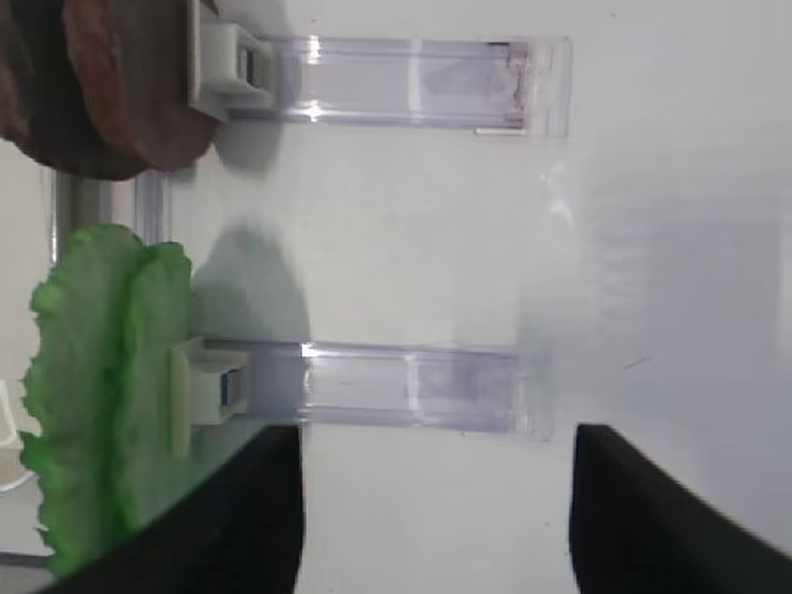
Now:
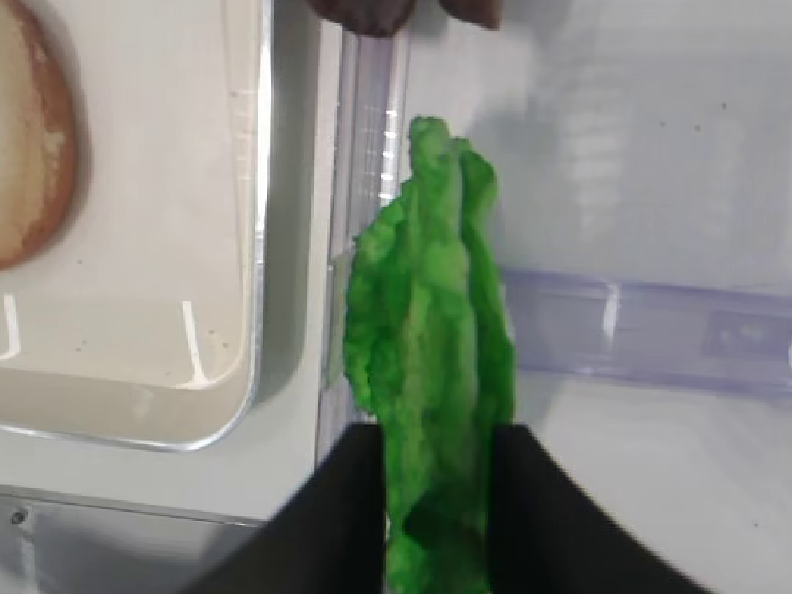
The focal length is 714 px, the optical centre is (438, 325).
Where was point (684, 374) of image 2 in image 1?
[392, 415]
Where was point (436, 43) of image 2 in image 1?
[189, 182]
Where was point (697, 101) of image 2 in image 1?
[371, 215]
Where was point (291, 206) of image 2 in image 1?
hidden
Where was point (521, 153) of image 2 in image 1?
[254, 255]
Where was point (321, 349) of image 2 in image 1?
hidden
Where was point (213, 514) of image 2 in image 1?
[36, 552]
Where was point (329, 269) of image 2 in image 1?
hidden
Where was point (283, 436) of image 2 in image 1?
hidden
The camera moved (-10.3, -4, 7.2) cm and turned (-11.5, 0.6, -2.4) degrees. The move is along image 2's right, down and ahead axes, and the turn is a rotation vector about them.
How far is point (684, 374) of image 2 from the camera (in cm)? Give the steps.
Same point in image 1: (392, 415)
Lens distortion: small
With the camera's turn undone = (392, 415) rotated by (11.5, -0.6, 2.4) degrees = (384, 269)
Shift in x = 384 - 684 = -300 px
Pixels from centre = 384 - 438 = -54 px
Depth = (focal length × move right - pixels from centre × move ahead) / shift = (714 × (-10.3) - (-54) × 7.2) / (-300) = (-7354.2 - (-388.8)) / (-300) = -6965.4 / (-300) = 23.2 cm
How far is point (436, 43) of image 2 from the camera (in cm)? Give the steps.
Same point in image 1: (189, 182)
Lens distortion: small
With the camera's turn undone = (189, 182) rotated by (11.5, -0.6, 2.4) degrees = (174, 12)
Shift in x = 174 - 436 = -262 px
Pixels from centre = 174 - 438 = -264 px
Depth = (focal length × move right - pixels from centre × move ahead) / shift = (714 × (-10.3) - (-264) × 7.2) / (-262) = (-7354.2 - (-1900.8)) / (-262) = -5453.4 / (-262) = 20.8 cm
